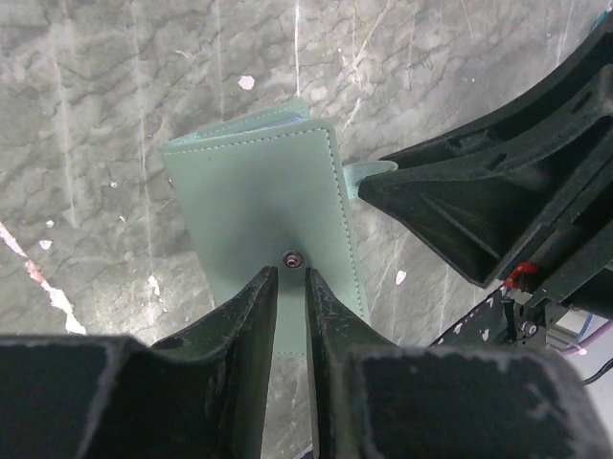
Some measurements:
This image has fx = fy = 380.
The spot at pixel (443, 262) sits 27.6 cm from the camera.
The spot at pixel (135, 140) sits 15.9 cm from the camera.
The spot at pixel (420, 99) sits 23.0 cm from the camera.
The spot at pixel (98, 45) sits 14.5 cm from the camera.
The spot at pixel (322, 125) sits 13.8 cm from the camera.
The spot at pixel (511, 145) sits 13.7 cm from the camera.
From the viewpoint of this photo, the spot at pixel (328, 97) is 19.9 cm away.
